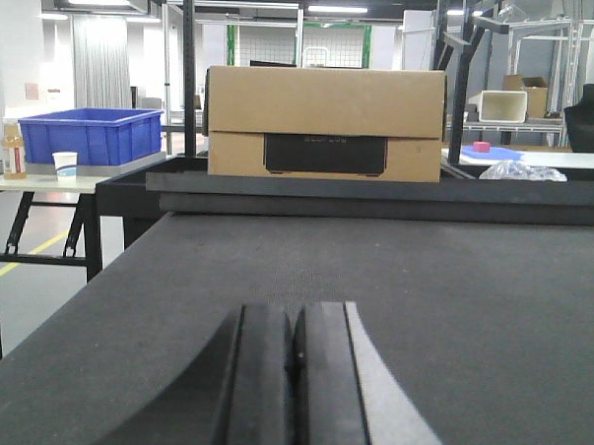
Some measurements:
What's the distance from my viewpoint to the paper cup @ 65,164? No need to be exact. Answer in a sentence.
The camera is 140cm from the paper cup @ 65,164.
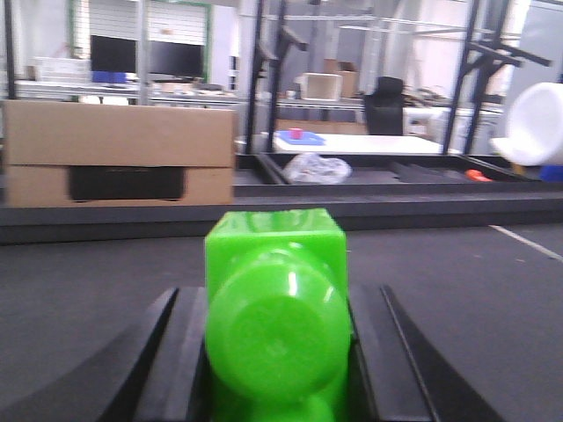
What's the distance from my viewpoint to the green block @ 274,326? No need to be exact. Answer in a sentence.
The camera is 8cm from the green block @ 274,326.
